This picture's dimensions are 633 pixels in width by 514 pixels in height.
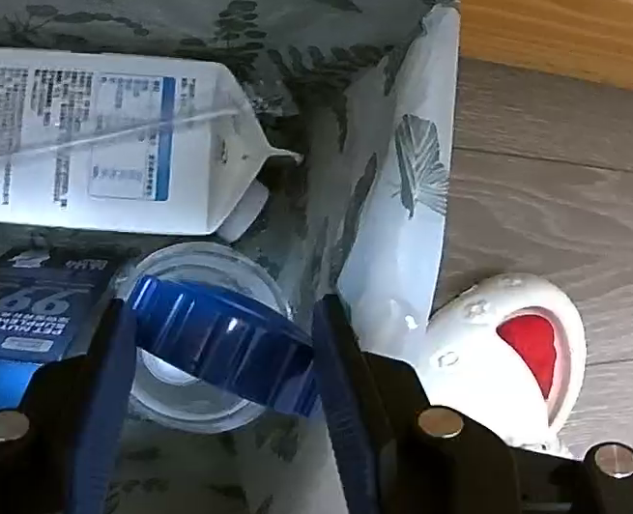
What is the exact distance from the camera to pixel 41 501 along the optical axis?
0.066 m

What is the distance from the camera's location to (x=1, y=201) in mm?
195

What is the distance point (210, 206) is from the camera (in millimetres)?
217

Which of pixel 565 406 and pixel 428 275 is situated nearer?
pixel 428 275

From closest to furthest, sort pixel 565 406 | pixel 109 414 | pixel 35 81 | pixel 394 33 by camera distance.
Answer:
pixel 109 414 → pixel 394 33 → pixel 35 81 → pixel 565 406

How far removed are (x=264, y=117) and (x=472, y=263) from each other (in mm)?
185

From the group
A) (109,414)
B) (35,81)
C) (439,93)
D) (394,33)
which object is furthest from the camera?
(35,81)

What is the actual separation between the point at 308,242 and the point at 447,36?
9.5cm

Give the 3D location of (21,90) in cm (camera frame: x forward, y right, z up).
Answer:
(19.4, -10.8, 6.0)

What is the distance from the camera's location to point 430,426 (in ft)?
0.271

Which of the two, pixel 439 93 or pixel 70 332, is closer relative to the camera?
pixel 439 93

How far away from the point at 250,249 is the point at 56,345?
102 millimetres

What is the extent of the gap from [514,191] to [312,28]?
8.99 inches

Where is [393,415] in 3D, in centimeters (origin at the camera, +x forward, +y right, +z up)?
(8.9, 1.2, -2.5)

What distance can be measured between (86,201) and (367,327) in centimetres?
11.9

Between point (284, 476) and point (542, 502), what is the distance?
0.322 feet

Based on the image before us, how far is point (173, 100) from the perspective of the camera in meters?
0.210

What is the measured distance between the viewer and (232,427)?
0.215 metres

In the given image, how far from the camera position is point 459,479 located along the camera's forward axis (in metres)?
0.072

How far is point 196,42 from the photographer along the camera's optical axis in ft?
0.660

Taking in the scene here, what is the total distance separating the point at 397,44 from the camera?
157 millimetres

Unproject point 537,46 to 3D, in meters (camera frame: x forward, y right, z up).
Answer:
(0.245, 0.103, 0.090)

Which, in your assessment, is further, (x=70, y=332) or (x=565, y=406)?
(x=565, y=406)
